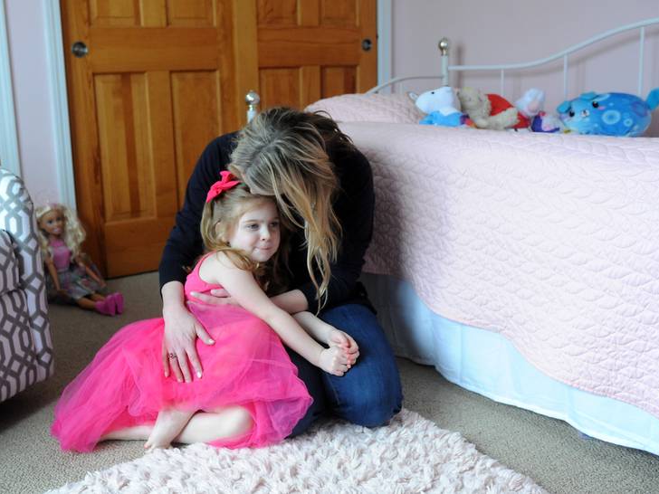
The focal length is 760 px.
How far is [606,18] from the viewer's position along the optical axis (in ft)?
8.76

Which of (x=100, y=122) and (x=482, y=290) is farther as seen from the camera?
(x=100, y=122)

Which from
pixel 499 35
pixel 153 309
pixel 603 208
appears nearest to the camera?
pixel 603 208

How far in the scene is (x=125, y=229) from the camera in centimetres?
302

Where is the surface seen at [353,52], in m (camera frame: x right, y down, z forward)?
(0.11, -0.89, 3.46)

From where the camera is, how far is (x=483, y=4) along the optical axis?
10.2ft

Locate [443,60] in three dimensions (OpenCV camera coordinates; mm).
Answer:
(467, -768, 3133)

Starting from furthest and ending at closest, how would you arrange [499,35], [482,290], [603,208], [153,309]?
1. [499,35]
2. [153,309]
3. [482,290]
4. [603,208]

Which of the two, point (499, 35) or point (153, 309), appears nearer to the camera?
point (153, 309)

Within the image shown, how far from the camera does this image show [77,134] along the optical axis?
286 cm

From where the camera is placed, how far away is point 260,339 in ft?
4.95

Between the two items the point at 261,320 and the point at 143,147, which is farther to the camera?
the point at 143,147

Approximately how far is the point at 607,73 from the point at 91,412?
6.84ft

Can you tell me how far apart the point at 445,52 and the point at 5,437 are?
2.23 metres

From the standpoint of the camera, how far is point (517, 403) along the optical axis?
173cm

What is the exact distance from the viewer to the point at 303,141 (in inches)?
58.5

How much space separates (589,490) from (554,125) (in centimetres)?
146

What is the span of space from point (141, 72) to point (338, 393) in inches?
71.8

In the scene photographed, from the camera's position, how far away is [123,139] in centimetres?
295

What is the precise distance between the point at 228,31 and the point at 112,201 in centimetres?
84

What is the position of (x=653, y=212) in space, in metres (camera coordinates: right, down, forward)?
(0.57, -0.06, 1.35)

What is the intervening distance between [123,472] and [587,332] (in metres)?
0.92

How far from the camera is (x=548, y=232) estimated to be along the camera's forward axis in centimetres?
153
